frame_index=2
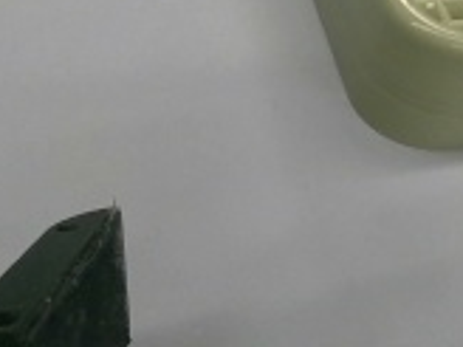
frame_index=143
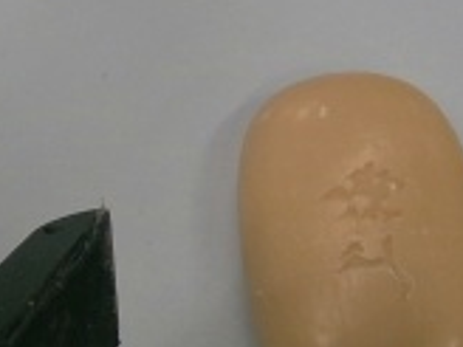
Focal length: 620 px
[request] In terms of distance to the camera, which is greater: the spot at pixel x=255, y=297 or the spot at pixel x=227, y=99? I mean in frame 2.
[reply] the spot at pixel x=227, y=99
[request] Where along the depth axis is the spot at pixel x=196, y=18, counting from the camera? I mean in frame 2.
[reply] approx. 6.9 inches
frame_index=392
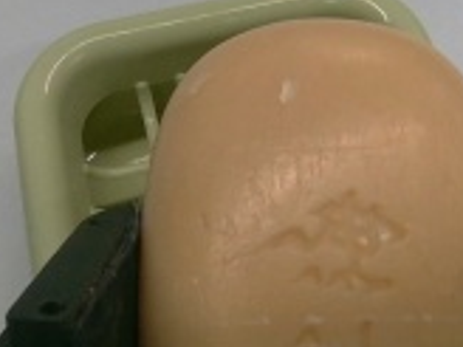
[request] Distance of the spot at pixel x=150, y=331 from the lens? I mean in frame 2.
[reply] approx. 4.8 inches
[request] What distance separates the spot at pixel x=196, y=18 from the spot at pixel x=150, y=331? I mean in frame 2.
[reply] approx. 3.6 inches
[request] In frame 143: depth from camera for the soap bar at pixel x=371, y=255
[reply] approx. 5.1 inches
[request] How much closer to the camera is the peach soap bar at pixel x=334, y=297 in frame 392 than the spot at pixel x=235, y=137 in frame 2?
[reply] 3.1 inches
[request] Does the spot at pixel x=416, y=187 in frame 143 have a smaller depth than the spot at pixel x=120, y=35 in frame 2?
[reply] yes
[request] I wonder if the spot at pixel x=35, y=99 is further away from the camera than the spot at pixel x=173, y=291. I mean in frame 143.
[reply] yes
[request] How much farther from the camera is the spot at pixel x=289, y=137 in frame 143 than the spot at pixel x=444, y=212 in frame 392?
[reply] 2.7 inches
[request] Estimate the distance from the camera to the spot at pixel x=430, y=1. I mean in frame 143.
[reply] approx. 7.2 inches
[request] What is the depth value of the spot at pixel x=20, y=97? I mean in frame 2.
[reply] approx. 6.1 inches
